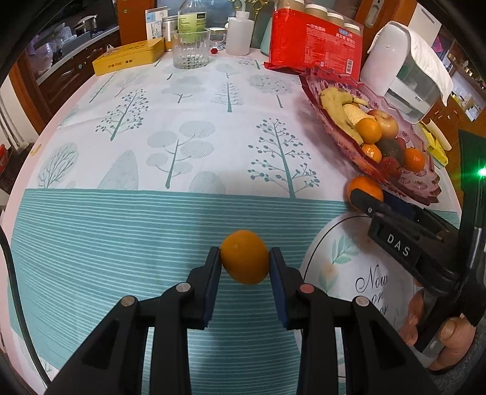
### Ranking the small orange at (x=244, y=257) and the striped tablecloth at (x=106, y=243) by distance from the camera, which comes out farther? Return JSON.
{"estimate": "striped tablecloth"}

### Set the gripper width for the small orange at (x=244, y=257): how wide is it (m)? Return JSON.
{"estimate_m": 0.03}

